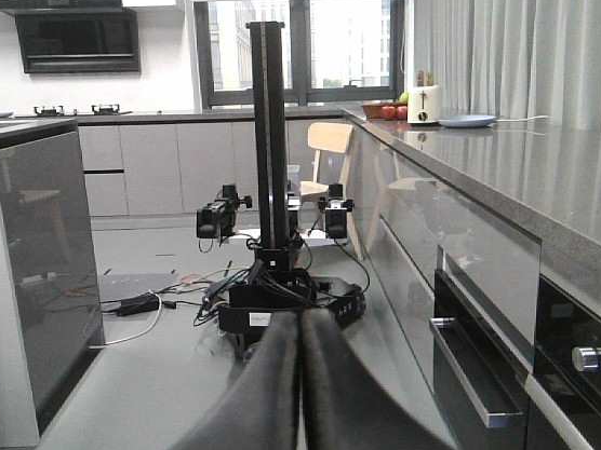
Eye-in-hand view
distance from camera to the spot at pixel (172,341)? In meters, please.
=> Approximately 2.258 meters.
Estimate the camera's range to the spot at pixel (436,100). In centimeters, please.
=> That's 230.0 centimeters.
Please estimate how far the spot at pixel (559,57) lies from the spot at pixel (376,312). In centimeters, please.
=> Roughly 126.6 centimeters.
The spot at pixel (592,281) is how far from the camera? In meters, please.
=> 0.687 meters.
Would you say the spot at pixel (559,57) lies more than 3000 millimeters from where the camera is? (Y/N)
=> N
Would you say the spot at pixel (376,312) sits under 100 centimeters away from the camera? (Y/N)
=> N
